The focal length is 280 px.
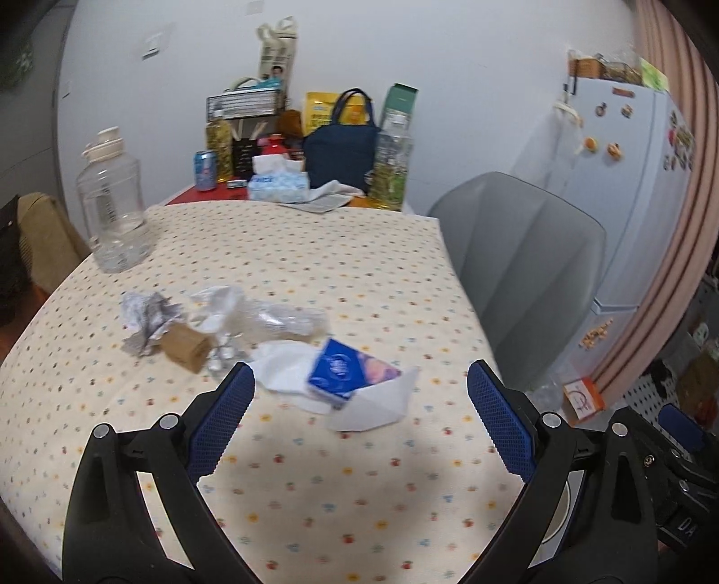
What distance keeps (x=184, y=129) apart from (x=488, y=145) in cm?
124.8

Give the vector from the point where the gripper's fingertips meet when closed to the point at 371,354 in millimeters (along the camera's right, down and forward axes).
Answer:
(13, 34, 150)

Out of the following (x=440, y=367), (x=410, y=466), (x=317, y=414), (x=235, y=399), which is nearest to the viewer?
(x=235, y=399)

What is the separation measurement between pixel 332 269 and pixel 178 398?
27.2 centimetres

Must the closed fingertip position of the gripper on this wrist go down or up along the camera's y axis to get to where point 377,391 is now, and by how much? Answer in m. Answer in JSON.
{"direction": "down", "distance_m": 0.042}

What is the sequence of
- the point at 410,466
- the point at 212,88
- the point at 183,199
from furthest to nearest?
the point at 212,88 → the point at 183,199 → the point at 410,466

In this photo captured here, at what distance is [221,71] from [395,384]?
1165 mm

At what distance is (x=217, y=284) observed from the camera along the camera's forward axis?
34.0cm

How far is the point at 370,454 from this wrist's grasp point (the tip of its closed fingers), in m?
0.12

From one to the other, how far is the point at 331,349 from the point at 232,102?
90.5 centimetres

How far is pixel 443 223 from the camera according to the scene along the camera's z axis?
0.69 metres

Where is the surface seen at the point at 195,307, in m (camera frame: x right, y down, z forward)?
(-0.201, 0.024, 0.297)

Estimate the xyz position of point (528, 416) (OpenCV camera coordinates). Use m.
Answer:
(0.054, 0.041, 0.069)

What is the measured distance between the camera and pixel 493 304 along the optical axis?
639 millimetres

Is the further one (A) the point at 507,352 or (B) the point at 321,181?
(B) the point at 321,181

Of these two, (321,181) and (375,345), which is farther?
(321,181)

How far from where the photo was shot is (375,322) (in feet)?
1.05

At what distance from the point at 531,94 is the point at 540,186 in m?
0.42

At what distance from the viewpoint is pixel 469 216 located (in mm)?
663

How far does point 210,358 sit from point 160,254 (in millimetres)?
296

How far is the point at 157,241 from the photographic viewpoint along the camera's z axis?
0.42 metres

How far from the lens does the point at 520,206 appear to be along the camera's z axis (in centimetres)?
58.8

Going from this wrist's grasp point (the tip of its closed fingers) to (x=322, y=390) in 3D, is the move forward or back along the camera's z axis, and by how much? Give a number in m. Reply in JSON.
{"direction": "forward", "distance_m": 0.075}

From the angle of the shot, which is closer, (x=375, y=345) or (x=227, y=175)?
(x=375, y=345)

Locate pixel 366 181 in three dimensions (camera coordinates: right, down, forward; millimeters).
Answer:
(18, -277, 688)

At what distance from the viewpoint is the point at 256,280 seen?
0.36 metres

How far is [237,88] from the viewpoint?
724mm
